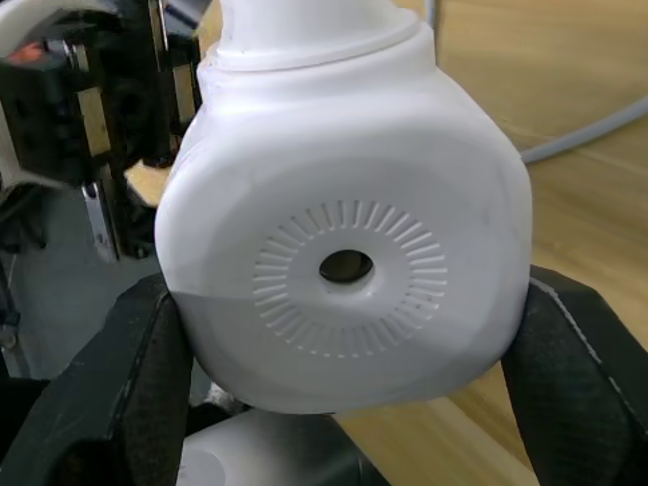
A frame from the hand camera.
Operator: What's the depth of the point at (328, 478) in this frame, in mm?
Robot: Approximately 394 mm.
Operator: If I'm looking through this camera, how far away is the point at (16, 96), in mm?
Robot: Approximately 141 mm.
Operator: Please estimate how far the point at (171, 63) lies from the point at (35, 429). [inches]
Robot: Approximately 5.5 in.
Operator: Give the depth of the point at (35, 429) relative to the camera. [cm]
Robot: Approximately 5.9 cm.
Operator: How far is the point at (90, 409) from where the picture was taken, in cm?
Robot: Approximately 6.1 cm.
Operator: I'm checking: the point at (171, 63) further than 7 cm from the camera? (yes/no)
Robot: Yes.
